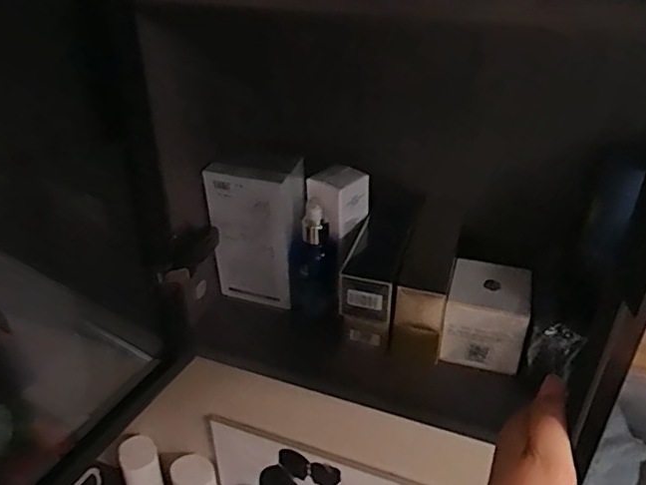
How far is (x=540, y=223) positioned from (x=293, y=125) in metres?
0.287

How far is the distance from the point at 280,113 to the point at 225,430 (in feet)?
2.565

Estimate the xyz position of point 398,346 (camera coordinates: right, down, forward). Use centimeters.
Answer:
(7.9, 10.9, 59.2)

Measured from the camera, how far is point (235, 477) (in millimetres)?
1193

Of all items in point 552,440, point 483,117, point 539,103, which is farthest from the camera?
point 483,117

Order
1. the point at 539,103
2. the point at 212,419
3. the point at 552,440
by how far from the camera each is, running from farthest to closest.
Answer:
the point at 212,419, the point at 539,103, the point at 552,440

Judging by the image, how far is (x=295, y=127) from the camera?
63.0 cm

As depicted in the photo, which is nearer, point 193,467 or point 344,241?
point 344,241

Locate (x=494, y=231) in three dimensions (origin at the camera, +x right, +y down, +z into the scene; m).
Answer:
(0.187, -0.013, 0.619)

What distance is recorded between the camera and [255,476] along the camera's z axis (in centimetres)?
117.2

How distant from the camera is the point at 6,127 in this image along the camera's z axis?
2.435 ft

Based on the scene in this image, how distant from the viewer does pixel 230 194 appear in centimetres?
59.2

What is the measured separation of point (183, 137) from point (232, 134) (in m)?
0.069

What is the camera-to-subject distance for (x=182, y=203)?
22.99 inches

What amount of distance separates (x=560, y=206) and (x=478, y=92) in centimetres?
15.4

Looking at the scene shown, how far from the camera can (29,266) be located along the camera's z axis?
117.6 cm

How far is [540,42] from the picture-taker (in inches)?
22.33

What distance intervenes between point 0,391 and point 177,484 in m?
0.517

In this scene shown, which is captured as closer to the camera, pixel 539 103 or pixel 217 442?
pixel 539 103

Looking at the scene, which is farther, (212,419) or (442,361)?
(212,419)

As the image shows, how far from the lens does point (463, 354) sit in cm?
57.4

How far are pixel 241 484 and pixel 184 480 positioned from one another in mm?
135

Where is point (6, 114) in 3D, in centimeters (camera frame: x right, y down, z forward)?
(-40.0, -16.2, 70.2)
